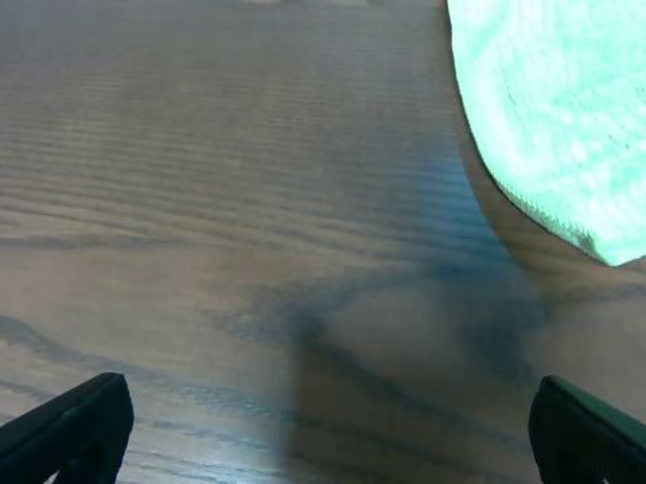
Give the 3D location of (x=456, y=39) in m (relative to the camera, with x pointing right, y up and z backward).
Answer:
(0.082, 0.123, -0.264)

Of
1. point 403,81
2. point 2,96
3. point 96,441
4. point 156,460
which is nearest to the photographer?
point 96,441

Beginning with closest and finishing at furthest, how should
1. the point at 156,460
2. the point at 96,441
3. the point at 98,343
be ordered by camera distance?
1. the point at 96,441
2. the point at 156,460
3. the point at 98,343

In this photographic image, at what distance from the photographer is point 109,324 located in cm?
21.5

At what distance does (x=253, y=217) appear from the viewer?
0.231m

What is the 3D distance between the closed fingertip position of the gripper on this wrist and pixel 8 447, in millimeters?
56

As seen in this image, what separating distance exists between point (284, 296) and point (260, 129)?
0.335 feet

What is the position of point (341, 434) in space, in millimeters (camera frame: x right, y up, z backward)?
(8, -82, -185)

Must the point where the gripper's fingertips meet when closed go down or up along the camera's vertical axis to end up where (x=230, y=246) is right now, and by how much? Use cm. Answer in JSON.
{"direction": "up", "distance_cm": 3.2}

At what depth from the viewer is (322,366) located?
19.7cm

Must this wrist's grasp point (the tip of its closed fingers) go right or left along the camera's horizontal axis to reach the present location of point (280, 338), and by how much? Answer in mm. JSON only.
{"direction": "left", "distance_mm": 20}

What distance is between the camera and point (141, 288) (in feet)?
0.726

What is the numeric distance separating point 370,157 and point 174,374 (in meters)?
0.148

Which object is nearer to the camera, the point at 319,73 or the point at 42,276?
the point at 42,276

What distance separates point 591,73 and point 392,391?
0.208 meters

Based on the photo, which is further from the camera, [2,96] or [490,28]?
[2,96]

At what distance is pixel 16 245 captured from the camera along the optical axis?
0.239 m

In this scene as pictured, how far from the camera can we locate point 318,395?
0.192 meters

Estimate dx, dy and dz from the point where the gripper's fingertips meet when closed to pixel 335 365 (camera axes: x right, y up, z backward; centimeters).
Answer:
(0.6, -2.2, -10.2)

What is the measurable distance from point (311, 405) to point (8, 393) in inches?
5.72

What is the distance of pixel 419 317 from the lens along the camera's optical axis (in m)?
0.202

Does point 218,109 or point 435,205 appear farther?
point 218,109

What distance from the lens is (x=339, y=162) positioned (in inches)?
9.44

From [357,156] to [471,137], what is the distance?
2.49 inches

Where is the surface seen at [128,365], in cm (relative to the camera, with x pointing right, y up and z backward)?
(-9.2, -5.8, -20.6)

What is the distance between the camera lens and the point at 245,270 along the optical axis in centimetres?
22.0

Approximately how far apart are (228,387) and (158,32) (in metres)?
0.240
